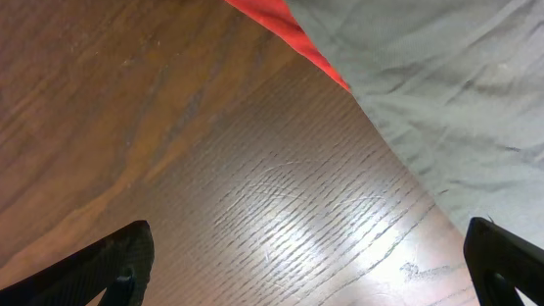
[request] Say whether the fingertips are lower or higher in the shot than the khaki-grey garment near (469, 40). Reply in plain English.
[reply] In the shot, the fingertips appear lower than the khaki-grey garment near (469, 40).
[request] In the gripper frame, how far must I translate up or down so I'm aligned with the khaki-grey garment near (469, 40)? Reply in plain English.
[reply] Viewed through the wrist-mounted camera, the khaki-grey garment near (469, 40) is displaced vertically from the gripper's boresight by 40 mm up.
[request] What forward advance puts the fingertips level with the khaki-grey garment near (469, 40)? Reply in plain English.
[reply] Depth-wise, along the approach, the khaki-grey garment near (469, 40) lies in front of the fingers by 127 mm.
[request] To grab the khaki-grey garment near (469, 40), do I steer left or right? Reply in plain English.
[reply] Relative to the gripper, the khaki-grey garment near (469, 40) is on the right.
